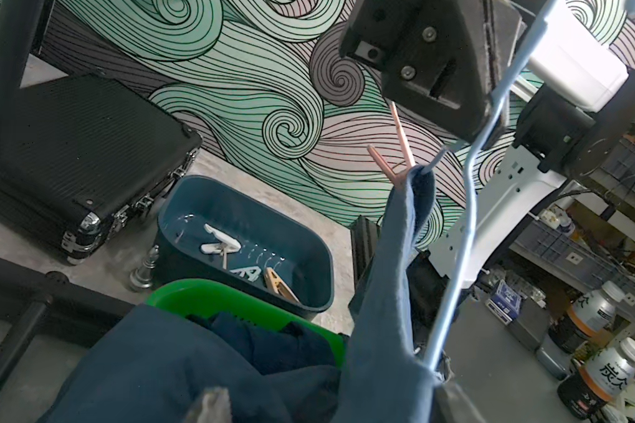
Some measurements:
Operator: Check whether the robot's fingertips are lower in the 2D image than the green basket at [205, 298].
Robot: yes
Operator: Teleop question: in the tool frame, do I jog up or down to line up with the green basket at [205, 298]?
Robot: down
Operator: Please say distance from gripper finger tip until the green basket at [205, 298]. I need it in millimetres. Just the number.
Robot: 346
